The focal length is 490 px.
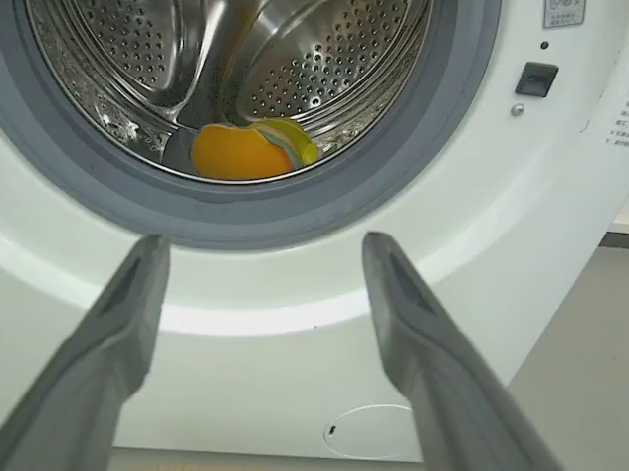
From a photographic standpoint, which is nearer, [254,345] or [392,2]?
[254,345]

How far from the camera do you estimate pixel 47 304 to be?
0.39m

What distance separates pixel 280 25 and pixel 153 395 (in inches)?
19.51

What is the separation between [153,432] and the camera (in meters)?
0.52

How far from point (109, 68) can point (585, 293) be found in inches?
35.98

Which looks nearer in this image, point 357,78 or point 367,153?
point 367,153

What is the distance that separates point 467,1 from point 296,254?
0.22 meters

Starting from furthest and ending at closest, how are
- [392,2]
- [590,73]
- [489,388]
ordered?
1. [392,2]
2. [590,73]
3. [489,388]

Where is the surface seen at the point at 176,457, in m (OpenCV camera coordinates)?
(-0.158, 0.254, 0.549)

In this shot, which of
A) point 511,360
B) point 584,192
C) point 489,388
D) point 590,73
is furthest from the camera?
point 511,360

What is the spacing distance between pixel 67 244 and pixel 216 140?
0.25m

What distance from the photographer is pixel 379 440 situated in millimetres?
552

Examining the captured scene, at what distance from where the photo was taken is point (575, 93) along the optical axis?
0.33 m

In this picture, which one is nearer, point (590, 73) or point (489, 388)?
point (489, 388)

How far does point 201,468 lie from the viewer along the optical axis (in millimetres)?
411

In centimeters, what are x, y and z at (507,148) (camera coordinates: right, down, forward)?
(13.7, -6.3, 35.9)

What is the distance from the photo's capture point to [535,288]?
41.9cm

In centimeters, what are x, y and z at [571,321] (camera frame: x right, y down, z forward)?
(44.4, 15.0, 88.2)

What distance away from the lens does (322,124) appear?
2.407 feet

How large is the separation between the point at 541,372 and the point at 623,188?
0.50 m

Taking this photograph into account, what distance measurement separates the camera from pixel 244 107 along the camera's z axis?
0.72m

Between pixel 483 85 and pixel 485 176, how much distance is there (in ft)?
0.23

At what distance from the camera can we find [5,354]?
424 mm
